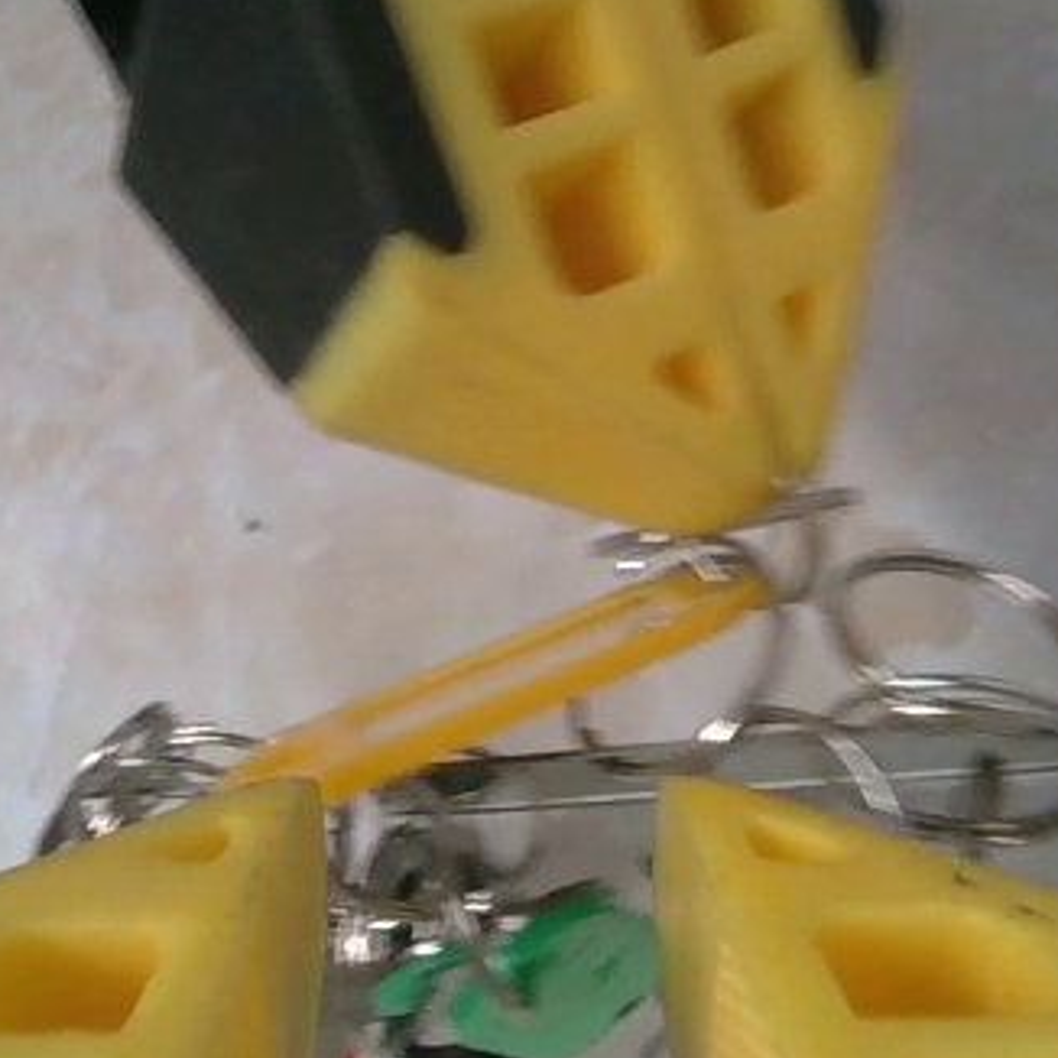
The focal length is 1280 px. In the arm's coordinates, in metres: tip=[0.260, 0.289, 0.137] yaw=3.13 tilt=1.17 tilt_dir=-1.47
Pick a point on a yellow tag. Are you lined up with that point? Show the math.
Yellow tag: at (673, 624)
Spot straight below the gripper: below the picture
Gap right in the picture ≈ 0.013 m
Gap up in the picture ≈ 0.024 m
Picture right, in the arm's axes = (cos(yaw), sin(yaw)) = (cos(3.13), sin(3.13)) = (-1.000, 0.012)
Picture up, in the arm's axes = (-sin(yaw), cos(yaw)) = (-0.012, -1.000)
Move = gap right × picture right + gap up × picture up = 0.013 × (-1.000, 0.012) + 0.024 × (-0.012, -1.000) = (-0.013, -0.024) m
New position = tip + move = (0.260, 0.289) + (-0.013, -0.024) = (0.247, 0.265) m
Distance to move = √((-0.013)² + (-0.024)²) = 0.027 m
Lined up (within 0.02 m)? 0.027 ≥ 0.02, so no
